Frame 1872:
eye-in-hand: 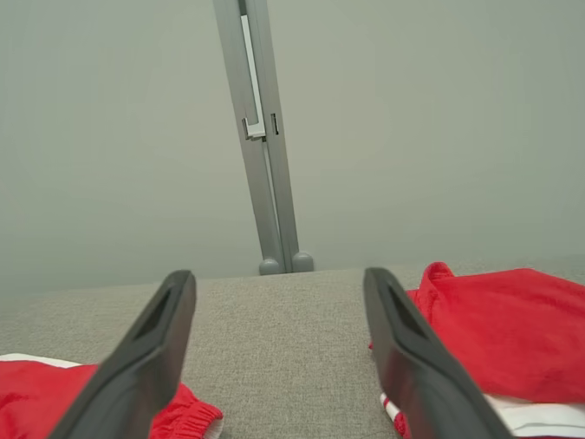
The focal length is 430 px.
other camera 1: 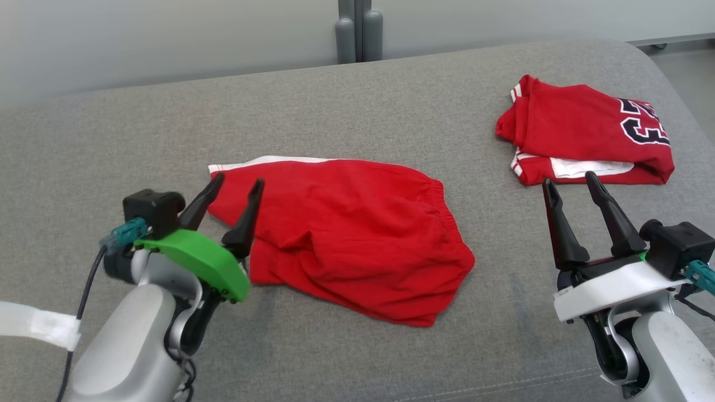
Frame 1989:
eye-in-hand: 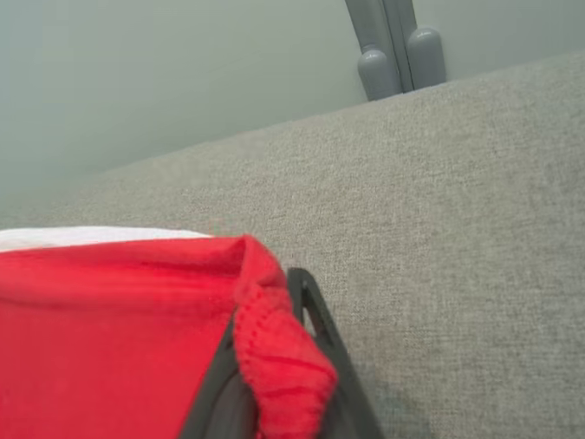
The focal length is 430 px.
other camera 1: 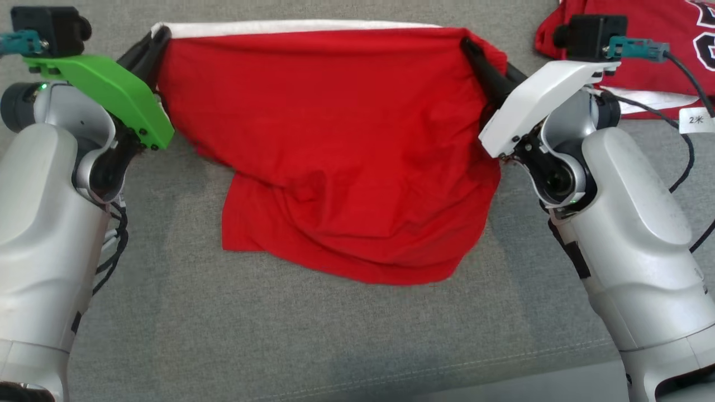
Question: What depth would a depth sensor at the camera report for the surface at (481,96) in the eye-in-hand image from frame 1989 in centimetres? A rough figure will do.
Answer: 25 cm

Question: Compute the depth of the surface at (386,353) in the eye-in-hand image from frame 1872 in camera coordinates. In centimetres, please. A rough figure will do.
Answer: 9 cm

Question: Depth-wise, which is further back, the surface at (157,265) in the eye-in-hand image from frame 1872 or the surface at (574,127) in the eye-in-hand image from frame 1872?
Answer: the surface at (157,265) in the eye-in-hand image from frame 1872

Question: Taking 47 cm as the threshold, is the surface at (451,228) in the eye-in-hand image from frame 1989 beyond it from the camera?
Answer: no

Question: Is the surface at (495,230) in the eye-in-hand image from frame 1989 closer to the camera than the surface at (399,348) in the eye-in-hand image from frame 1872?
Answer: no

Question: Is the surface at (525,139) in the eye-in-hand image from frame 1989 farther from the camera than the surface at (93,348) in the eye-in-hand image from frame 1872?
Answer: no

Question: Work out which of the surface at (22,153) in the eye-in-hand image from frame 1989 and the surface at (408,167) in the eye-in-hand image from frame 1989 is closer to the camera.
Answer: the surface at (408,167) in the eye-in-hand image from frame 1989

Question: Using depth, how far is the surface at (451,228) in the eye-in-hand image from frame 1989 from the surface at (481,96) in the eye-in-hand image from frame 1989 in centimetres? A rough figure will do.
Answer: 9 cm

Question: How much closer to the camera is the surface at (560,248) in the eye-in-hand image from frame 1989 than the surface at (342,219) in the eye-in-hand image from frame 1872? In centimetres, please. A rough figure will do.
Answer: 53 cm

